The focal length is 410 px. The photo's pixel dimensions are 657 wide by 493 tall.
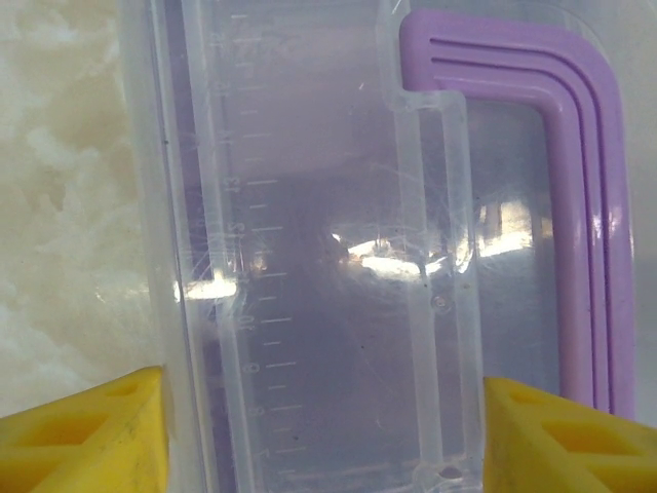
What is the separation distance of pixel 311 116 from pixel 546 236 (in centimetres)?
15.2

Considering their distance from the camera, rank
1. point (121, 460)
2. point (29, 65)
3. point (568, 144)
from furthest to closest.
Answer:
point (568, 144) → point (29, 65) → point (121, 460)

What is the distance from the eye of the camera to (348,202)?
0.717ft

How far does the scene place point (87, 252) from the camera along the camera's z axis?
0.666ft

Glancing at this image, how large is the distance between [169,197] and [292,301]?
0.083 metres

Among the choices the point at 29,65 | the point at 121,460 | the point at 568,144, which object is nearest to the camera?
the point at 121,460

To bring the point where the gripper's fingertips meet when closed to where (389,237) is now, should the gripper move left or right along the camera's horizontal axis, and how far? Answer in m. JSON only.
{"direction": "right", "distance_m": 0.037}

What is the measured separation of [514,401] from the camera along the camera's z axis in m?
0.078

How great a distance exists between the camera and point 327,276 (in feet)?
0.720

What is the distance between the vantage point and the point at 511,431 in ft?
0.246

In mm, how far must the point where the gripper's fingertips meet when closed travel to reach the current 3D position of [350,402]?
139

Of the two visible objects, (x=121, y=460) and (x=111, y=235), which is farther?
(x=111, y=235)

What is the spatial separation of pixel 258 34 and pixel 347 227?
0.360 ft

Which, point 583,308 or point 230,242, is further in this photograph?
point 583,308

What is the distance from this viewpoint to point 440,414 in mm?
230

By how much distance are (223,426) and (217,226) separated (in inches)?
4.07

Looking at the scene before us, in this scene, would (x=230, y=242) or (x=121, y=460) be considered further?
(x=230, y=242)

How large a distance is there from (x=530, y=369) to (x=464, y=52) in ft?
0.605

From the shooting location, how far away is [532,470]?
2.64 inches

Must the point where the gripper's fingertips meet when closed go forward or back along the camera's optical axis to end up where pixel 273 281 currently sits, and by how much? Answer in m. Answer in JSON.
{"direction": "forward", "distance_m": 0.121}

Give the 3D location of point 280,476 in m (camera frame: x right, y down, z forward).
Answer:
(-0.022, 0.121, 0.214)

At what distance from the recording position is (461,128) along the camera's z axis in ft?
0.733

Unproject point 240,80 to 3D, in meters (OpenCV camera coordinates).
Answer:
(-0.042, -0.087, 0.206)

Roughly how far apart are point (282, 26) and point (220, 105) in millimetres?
52

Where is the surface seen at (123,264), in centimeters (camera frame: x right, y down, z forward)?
(-10.1, 0.7, 20.6)

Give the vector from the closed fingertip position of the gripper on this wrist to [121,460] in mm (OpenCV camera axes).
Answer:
(-35, 2, -25)

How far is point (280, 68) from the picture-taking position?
20.9cm
